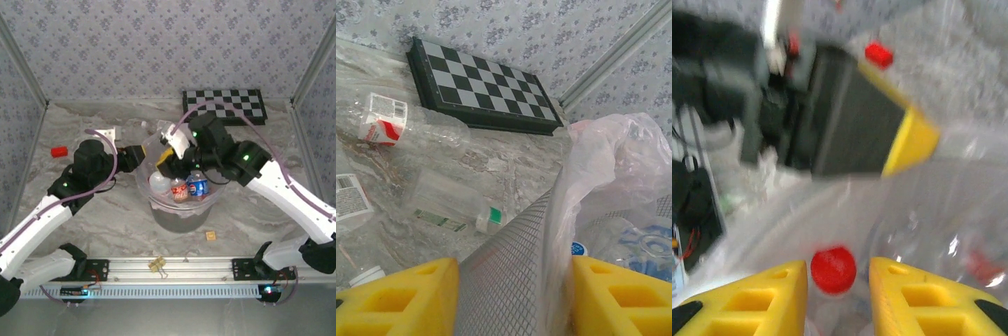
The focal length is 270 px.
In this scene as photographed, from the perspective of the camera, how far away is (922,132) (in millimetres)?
137

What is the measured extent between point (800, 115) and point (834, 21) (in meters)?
0.627

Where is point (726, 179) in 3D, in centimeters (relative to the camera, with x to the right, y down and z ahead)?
(-21.8, 2.1, 51.8)

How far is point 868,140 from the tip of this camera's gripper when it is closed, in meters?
0.063

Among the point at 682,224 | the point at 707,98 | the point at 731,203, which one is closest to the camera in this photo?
the point at 707,98

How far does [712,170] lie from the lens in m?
0.535

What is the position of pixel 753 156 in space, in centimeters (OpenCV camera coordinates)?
(-4.2, -0.6, 13.2)

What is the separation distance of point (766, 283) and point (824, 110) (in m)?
0.083

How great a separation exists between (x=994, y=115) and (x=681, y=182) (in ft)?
1.735

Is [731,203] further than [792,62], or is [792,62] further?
[731,203]

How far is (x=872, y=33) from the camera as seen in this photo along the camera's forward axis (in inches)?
25.85

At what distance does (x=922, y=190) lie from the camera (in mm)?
168

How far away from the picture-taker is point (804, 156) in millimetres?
143

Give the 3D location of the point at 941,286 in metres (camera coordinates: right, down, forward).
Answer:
(0.026, 0.030, 0.070)

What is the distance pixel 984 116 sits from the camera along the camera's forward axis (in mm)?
491

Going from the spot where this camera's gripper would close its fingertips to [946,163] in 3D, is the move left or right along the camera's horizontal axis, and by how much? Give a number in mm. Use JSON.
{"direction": "right", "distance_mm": 61}

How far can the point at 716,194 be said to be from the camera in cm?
50.2

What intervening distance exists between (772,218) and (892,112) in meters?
0.083

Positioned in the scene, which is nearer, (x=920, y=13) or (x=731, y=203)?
(x=731, y=203)

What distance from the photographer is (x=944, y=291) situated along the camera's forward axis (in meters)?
0.069

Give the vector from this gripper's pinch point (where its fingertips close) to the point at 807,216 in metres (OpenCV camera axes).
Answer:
(-0.018, -0.008, 0.063)

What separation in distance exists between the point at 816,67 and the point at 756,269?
0.344 feet

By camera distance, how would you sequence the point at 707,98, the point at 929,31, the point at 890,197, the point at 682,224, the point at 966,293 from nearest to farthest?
the point at 966,293, the point at 707,98, the point at 890,197, the point at 682,224, the point at 929,31

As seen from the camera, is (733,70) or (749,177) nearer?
(733,70)

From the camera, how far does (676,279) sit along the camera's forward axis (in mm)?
436

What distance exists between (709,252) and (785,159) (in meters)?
0.378

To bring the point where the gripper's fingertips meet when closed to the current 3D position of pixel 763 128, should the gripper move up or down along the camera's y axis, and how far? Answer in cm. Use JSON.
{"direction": "up", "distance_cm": 5.4}
